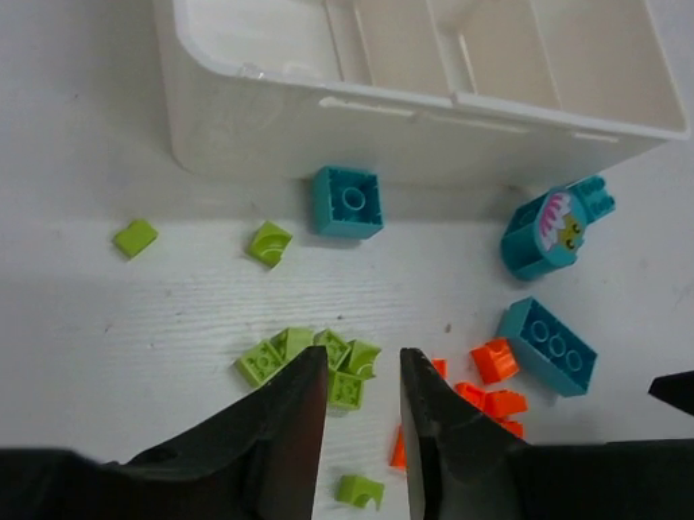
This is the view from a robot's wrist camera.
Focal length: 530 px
Printed on a clear overhead transparency and flipped over, which side of the lime green brick located at (359, 364) would the lime green lego located at (132, 240) show up on, left or right?
Right.
If every pixel's x is replaced by image width minus x, does the long teal lego located at (547, 350) then sit to the left or right of the lime green brick located at (359, 364)?
Left.
Which edge should a side-to-side scan start from, right or left, if the lime green lego located at (132, 240) is meant to come ahead of the long teal lego located at (547, 350)?
Left.
